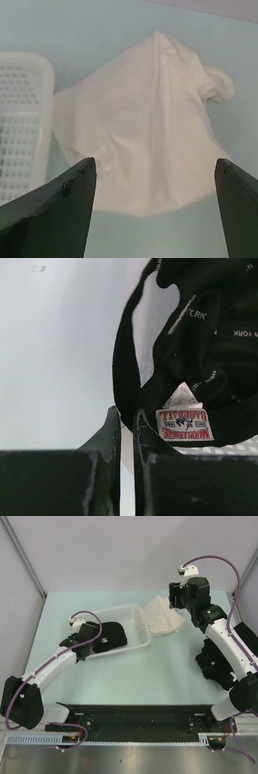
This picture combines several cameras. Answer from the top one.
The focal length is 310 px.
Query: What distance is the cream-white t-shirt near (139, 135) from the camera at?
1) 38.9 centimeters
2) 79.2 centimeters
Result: 1
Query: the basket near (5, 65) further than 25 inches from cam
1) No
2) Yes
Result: 1
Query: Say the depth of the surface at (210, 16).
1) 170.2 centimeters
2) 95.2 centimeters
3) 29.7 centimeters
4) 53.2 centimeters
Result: 4
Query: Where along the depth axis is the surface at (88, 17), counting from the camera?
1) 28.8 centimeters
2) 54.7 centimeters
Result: 2
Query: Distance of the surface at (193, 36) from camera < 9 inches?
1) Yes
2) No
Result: 2
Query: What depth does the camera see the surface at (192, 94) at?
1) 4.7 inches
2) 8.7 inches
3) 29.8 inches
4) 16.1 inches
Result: 4
